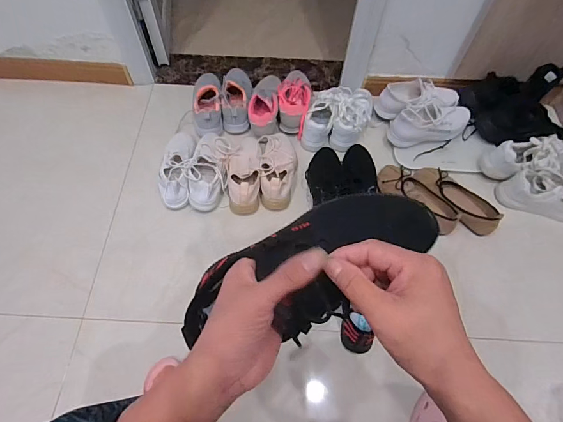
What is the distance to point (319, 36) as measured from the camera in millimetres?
1356

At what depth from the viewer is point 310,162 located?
1.010m

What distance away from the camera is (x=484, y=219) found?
0.914 metres

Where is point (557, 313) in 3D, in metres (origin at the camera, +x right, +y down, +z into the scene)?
(0.654, 0.243, 0.858)

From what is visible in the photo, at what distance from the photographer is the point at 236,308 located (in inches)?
10.21

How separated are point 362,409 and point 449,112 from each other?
802 millimetres

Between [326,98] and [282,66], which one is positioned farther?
[282,66]

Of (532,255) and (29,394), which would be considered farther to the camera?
(532,255)

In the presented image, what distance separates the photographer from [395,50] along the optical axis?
106.6 centimetres

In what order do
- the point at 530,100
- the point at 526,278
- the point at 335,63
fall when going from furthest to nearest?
the point at 335,63, the point at 530,100, the point at 526,278

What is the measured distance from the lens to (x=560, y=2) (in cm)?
88.2

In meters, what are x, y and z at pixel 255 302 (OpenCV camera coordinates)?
(-0.018, 0.064, 0.250)

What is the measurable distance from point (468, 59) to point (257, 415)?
104.5 cm

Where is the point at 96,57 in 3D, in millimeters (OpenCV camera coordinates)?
(-569, -473, 1103)

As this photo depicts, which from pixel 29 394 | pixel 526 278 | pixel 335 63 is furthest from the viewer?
pixel 335 63

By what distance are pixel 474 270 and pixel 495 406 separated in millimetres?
799

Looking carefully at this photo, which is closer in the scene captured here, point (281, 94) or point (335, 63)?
point (281, 94)

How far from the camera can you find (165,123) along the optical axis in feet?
4.142

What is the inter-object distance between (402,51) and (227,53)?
0.605 meters

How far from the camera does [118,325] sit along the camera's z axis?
0.815 meters

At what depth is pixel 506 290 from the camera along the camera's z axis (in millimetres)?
900

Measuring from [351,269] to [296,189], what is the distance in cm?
72.5

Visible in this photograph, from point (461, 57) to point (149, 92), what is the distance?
0.938 meters
